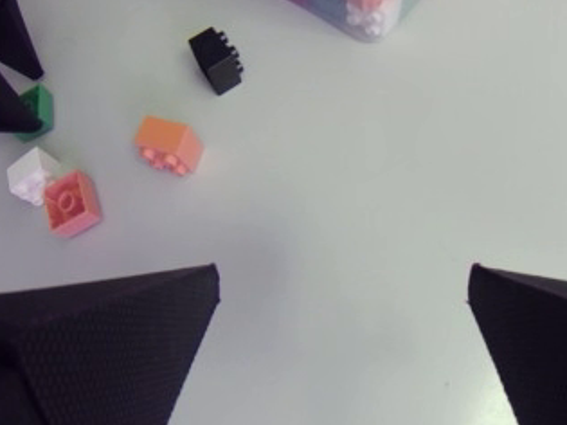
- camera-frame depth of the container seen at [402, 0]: 239 mm.
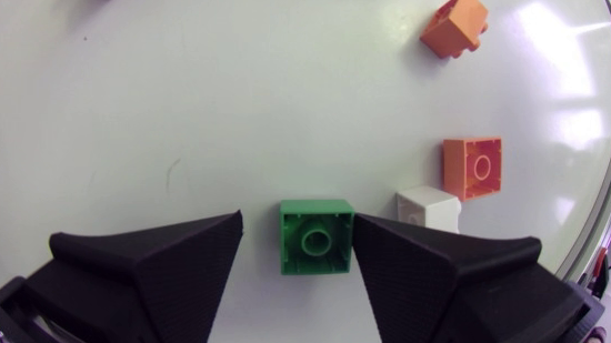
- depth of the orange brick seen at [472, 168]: 112 mm.
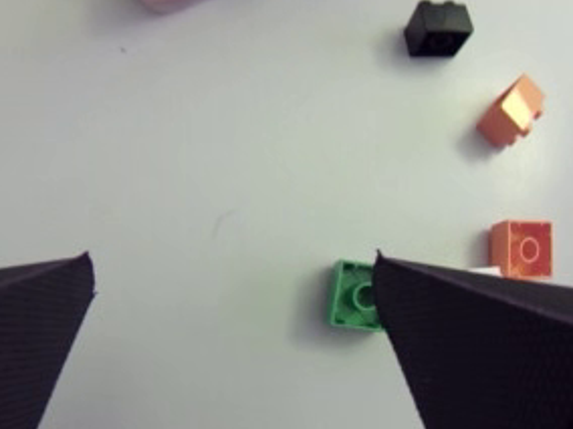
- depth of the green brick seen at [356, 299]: 215 mm.
